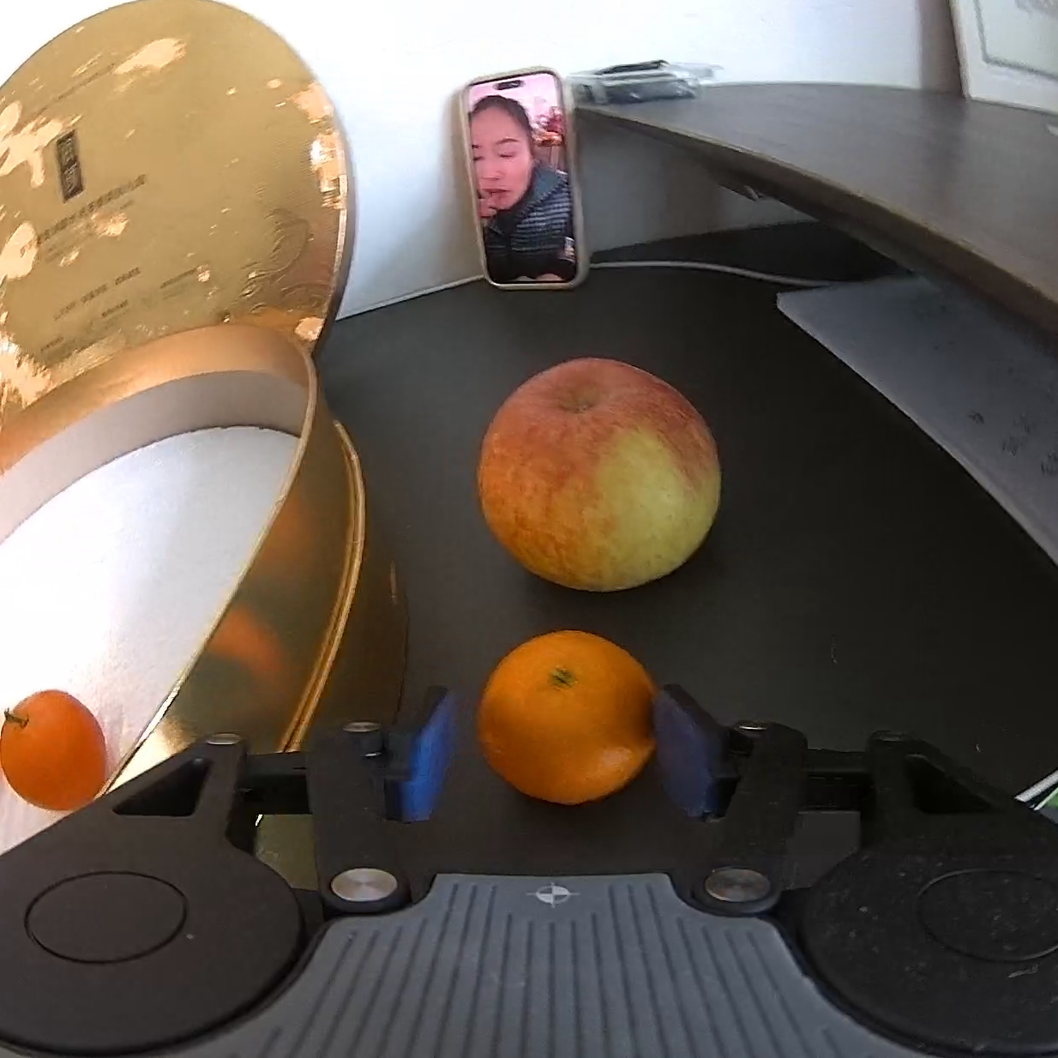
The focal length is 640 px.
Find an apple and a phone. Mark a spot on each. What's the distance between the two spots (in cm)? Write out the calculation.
Apple: pixel (597, 483), depth ≈ 18.7 cm
Phone: pixel (520, 135), depth ≈ 37.4 cm
Offset across the image ≈ 26.4 cm
Depth offset = 37.4 - 18.7 = 18.7 cm
Distance = sqrt(offset across the image^2 + depth offset^2) = sqrt(26.4^2 + 18.7^2) = 32.4 cm
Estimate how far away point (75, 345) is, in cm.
31.9
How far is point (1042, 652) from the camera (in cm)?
17.2
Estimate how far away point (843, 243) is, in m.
0.44
